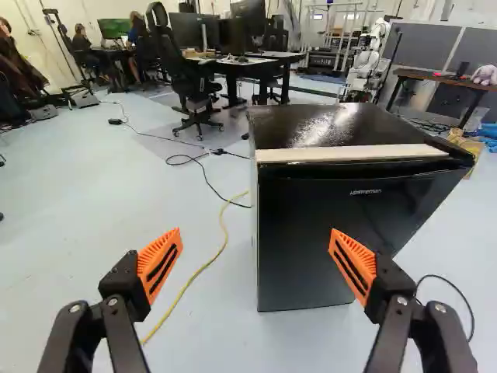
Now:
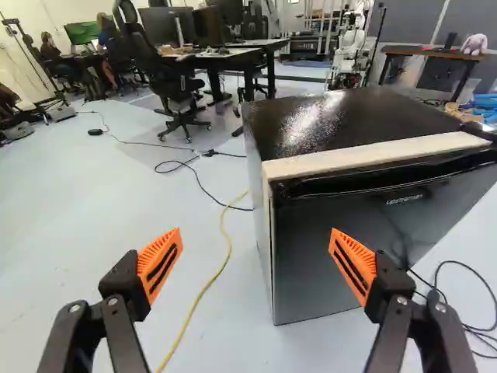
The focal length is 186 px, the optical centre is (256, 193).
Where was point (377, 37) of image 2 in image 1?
[391, 60]
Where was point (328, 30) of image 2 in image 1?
[347, 49]
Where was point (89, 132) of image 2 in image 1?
[109, 121]
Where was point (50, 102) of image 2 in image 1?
[76, 90]
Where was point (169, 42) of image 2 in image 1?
[194, 46]
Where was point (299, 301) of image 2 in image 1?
[281, 286]
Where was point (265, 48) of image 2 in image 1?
[282, 60]
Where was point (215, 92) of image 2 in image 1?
[231, 96]
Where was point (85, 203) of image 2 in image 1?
[98, 184]
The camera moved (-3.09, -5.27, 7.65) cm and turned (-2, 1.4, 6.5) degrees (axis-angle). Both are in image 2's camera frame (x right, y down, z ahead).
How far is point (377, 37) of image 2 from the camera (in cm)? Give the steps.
Match in image 1: (391, 60)
Lens distortion: small
With the camera's turn undone = (391, 60) rotated by (2, -1.4, -6.5) degrees = (371, 38)
Disparity in x = 371 − 377 = -6 px, too small to triangulate
Estimated depth ≈ 235.4 cm
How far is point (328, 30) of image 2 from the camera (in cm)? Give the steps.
Match in image 1: (347, 49)
Lens distortion: small
With the camera's turn undone = (347, 49) rotated by (2, -1.4, -6.5) degrees = (327, 31)
Disparity in x = 327 − 328 = -1 px, too small to triangulate
Estimated depth ≈ 447.4 cm
